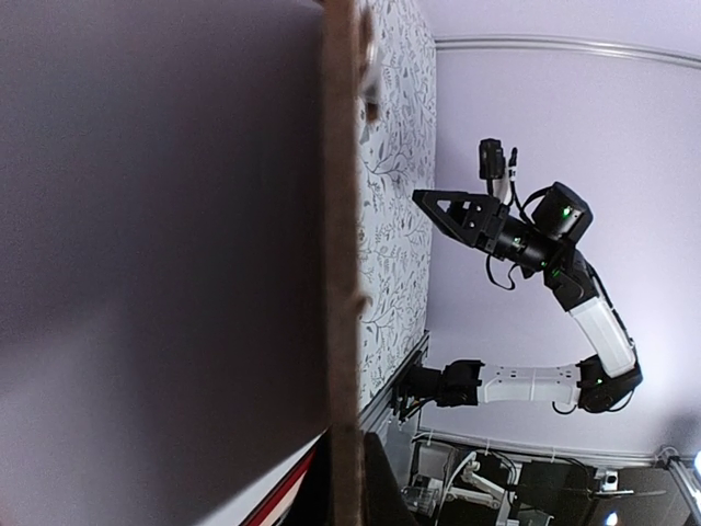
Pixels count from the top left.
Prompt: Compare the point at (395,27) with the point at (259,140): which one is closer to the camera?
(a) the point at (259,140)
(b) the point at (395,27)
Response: a

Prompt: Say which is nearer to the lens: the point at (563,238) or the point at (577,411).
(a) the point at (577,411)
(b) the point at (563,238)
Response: b

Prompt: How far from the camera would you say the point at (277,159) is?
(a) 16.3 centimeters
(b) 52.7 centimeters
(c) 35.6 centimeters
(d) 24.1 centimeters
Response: d

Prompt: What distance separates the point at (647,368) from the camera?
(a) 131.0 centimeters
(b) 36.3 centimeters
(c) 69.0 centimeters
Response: c

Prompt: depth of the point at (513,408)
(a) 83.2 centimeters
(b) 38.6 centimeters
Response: a

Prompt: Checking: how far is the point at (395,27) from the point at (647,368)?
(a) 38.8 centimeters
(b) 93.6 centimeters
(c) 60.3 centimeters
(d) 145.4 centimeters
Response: b

